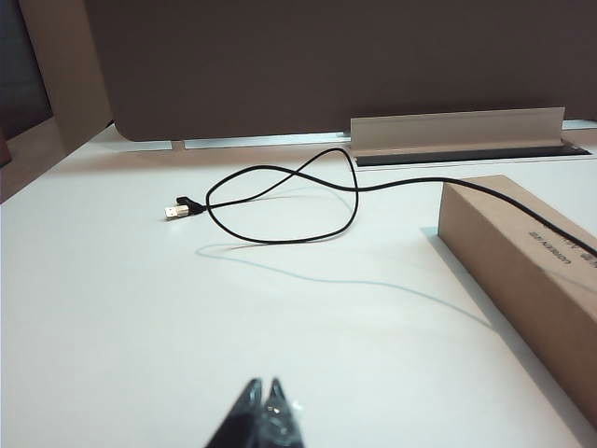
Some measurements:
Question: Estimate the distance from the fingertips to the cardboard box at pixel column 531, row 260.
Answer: 27.3 centimetres.

